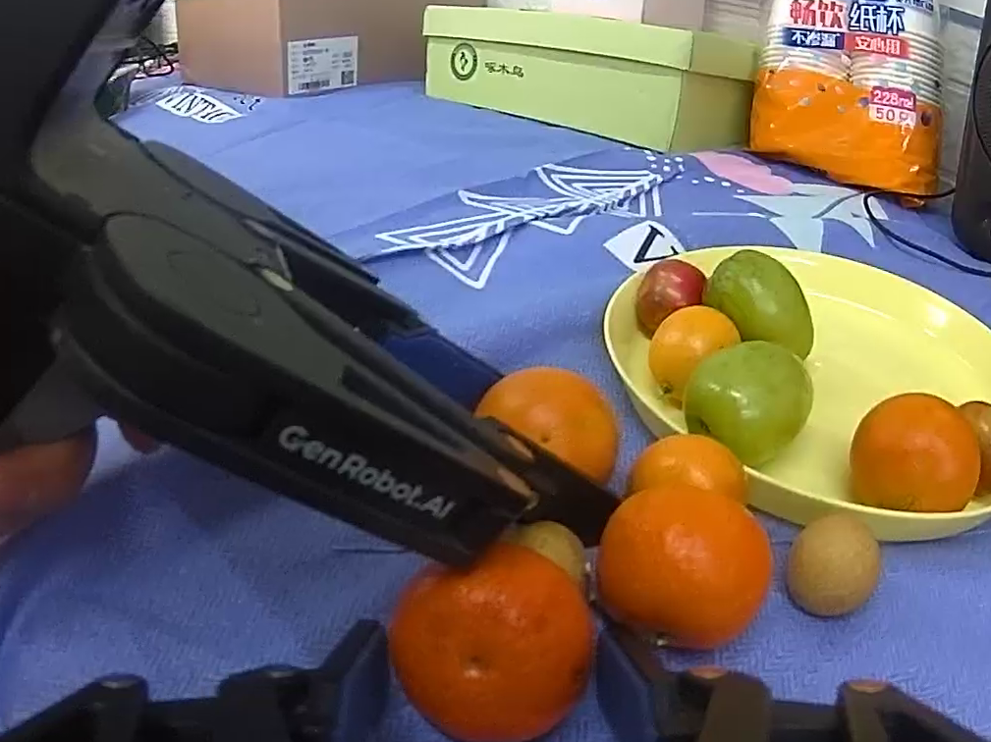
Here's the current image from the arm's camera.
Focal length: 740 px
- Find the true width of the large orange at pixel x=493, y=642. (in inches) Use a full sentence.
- The estimated width of the large orange at pixel x=493, y=642 is 1.4 in.
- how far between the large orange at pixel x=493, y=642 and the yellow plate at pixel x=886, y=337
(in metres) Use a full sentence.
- The estimated distance from the yellow plate at pixel x=886, y=337 to the large orange at pixel x=493, y=642 is 0.266 m.
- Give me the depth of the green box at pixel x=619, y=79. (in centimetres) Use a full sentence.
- Seen from the camera, the green box at pixel x=619, y=79 lies at a depth of 49.0 cm.
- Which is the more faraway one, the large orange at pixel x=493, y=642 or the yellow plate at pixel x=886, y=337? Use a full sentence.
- Comparing the yellow plate at pixel x=886, y=337 and the large orange at pixel x=493, y=642, the more distant object is the yellow plate.
